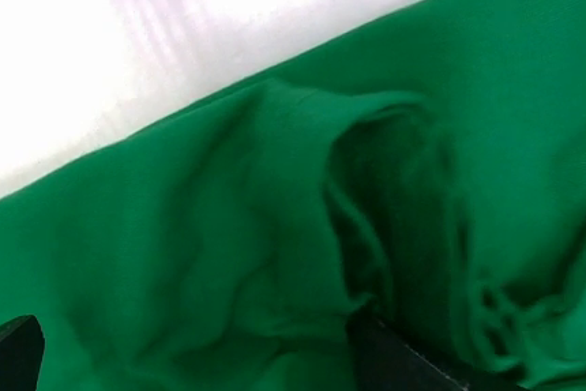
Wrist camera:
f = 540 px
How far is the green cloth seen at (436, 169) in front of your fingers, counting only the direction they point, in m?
0.009 meters.
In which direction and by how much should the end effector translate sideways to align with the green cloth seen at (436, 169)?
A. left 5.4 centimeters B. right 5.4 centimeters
B. right 5.4 centimeters
